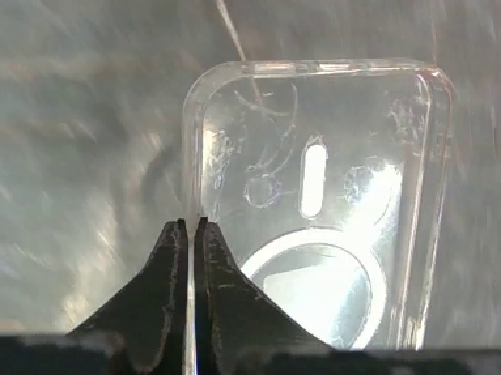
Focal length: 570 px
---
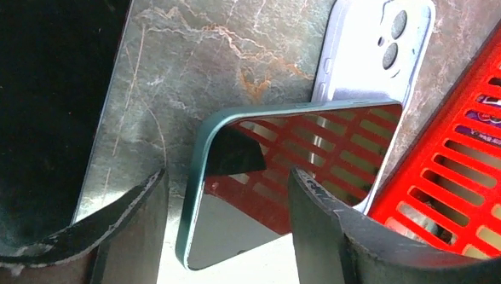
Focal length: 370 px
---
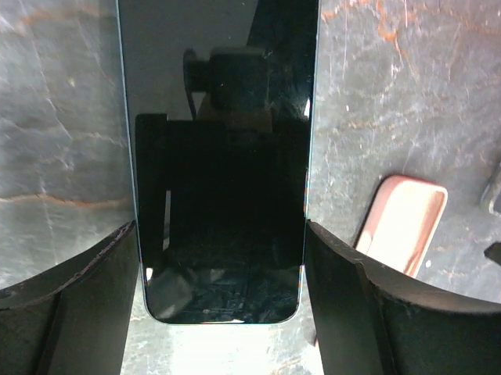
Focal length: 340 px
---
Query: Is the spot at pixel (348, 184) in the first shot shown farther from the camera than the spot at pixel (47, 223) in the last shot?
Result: Yes.
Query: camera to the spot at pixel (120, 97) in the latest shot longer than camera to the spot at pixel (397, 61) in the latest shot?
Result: No.
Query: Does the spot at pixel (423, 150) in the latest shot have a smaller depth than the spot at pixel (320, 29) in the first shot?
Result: No.
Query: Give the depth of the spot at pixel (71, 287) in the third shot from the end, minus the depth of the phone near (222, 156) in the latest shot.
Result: 7.4 cm.
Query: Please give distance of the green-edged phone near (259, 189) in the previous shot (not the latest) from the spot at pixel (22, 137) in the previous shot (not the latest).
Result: Approx. 9.3 cm.
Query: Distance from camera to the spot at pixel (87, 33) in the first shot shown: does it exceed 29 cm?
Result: No.
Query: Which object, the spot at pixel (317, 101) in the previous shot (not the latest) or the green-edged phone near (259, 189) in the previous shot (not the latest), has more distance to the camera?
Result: The spot at pixel (317, 101) in the previous shot (not the latest).
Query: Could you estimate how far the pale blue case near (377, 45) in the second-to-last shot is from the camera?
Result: Approx. 19.9 cm.
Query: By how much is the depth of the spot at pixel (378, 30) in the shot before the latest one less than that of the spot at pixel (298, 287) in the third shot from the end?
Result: 3.9 cm.
